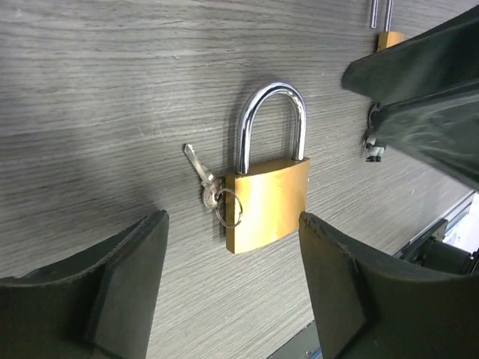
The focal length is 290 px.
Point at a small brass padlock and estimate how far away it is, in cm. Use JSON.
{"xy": [270, 188], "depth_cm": 17.7}
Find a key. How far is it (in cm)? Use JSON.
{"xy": [212, 183], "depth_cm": 16.7}
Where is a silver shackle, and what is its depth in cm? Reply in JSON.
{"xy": [268, 90], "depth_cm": 16.2}
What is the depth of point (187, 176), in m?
0.157
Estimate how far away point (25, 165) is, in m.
0.109
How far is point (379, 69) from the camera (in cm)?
12.9
